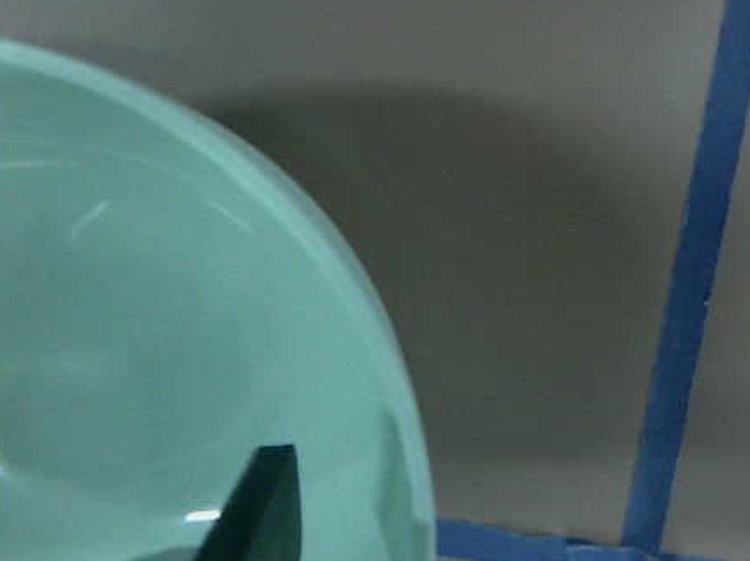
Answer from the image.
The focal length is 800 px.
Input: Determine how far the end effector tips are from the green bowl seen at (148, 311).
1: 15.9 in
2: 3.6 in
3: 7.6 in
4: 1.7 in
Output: 2
